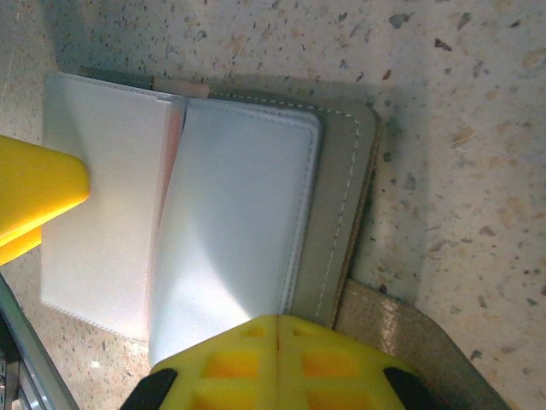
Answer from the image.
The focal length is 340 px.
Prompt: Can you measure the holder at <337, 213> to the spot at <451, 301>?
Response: I'd say 3.1 cm.

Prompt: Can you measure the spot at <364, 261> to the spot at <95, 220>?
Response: I'd say 9.5 cm.

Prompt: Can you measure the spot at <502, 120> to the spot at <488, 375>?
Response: I'd say 5.0 cm.

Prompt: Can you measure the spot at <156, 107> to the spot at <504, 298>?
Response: I'd say 10.5 cm.

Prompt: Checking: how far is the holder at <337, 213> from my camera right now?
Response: Maybe 8.1 cm.

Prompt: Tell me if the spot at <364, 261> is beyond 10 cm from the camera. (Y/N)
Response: N.

